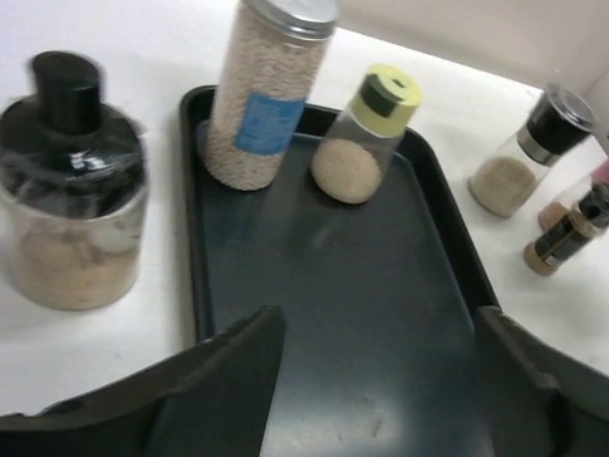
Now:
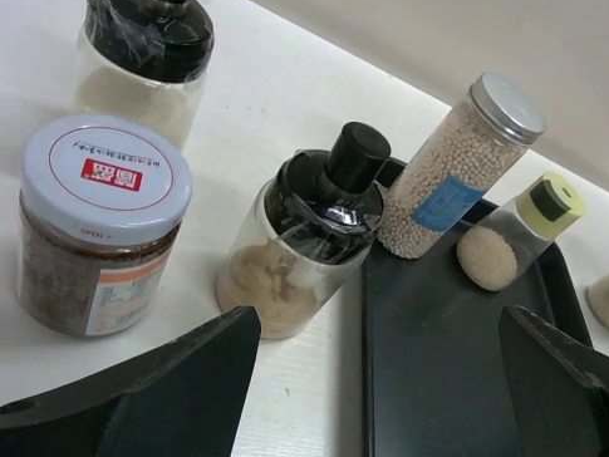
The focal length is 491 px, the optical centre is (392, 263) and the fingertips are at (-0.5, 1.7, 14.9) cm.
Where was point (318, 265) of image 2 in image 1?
[89, 221]
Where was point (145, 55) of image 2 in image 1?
out of view
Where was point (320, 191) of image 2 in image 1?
[45, 140]
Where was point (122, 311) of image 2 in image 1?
out of view
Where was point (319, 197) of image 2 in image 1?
[49, 147]
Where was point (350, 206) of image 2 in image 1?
[93, 149]
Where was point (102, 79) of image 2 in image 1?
out of view
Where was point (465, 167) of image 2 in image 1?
[264, 79]
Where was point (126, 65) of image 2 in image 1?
out of view
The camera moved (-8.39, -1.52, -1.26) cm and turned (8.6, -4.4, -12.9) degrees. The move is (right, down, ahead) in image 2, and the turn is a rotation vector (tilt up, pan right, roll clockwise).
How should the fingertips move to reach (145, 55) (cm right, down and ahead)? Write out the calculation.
Same point in image 1: out of view, so can't triangulate
Estimated depth ≈ 23.5 cm
Right of the camera ≈ -12.0 cm
Down from the camera ≈ -10.0 cm
From the fingertips = (right, down, depth) - fingertips = (-12.0, -10.0, 23.5) - (-0.5, 1.7, 14.9) = (-11.5, -11.7, 8.6) cm
Would closing now pinch that exact spot? no
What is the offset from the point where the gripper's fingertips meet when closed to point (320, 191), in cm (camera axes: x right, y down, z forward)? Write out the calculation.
Same point in image 1: (45, 140)
Lens distortion: small
Corrected for the turn = (45, 140) rotated by (-8.6, 4.4, 12.9) degrees = (134, 156)
Parallax in x = 134 - 320 = -186 px
Pixels from centre = 134 - 392 = -258 px
Depth = (focal length · move right - pixels from centre · move ahead) / parallax = (491 · (-8.39) - (-258) · (-1.26)) / (-186) = (-4119.49 - 325.08) / (-186) = -4444.57 / (-186) = 23.9 cm
Right of the camera = (x - centre x) · depth / focal length = (320 - 392) · 23.9 / 491 = -3.5 cm
Down from the camera = (y - centre y) · depth / focal length = (191 - 263) · 23.9 / 491 = -3.5 cm
From the fingertips = (right, down, depth) - fingertips = (-3.5, -3.5, 23.9) - (-0.5, 1.7, 14.9) = (-3.0, -5.2, 9.0) cm
Would closing now pinch that exact spot? no
